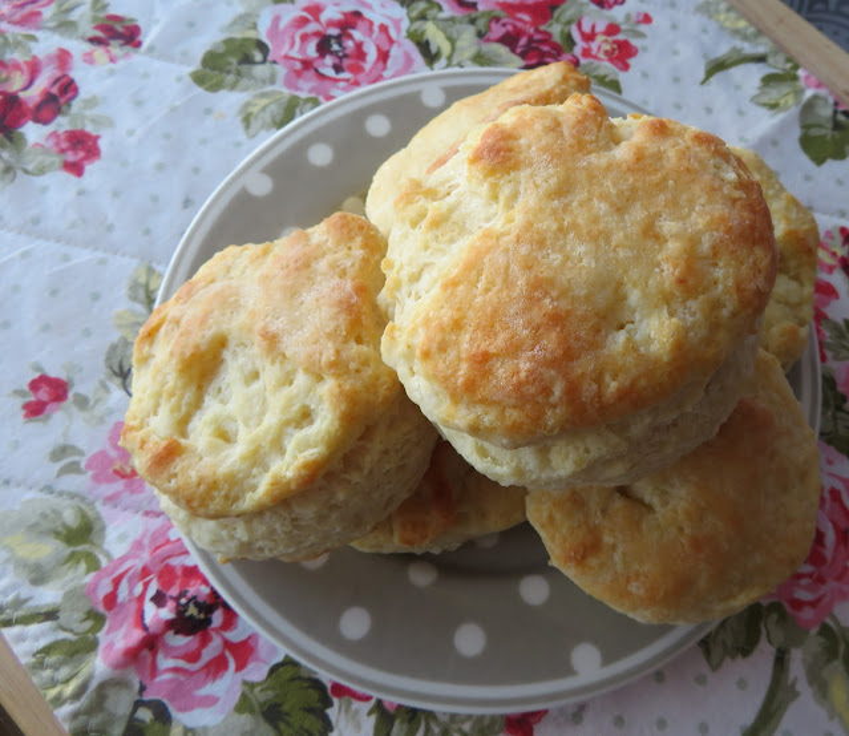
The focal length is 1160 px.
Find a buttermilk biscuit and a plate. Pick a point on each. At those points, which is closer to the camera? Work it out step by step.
Buttermilk biscuit: at (578, 291), depth ≈ 24.0 cm
Plate: at (415, 601), depth ≈ 30.2 cm
Depths: 24.0 < 30.2
Closer to the camera: buttermilk biscuit
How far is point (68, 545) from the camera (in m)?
0.323
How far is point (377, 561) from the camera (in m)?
0.306
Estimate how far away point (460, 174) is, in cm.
26.3
